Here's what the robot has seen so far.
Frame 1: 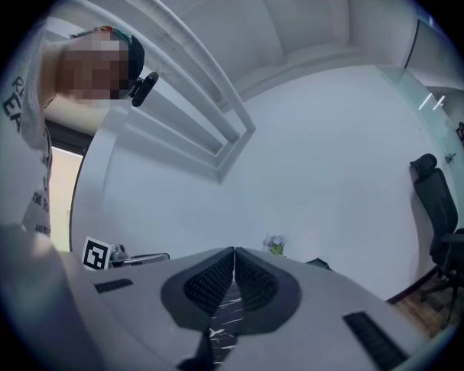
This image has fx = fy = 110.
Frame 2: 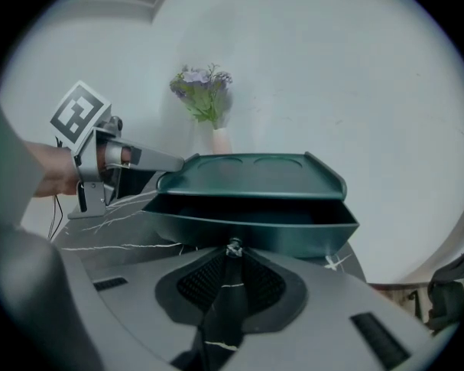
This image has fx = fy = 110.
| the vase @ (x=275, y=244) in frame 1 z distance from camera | 69.7cm |
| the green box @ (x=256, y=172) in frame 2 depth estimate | 16.4cm |
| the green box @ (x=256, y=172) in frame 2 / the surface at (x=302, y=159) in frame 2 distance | 10.6cm |
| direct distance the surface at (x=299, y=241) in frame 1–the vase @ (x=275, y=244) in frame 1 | 21.0cm |
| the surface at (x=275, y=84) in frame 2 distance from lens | 23.5cm |
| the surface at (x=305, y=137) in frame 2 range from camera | 26.4cm |
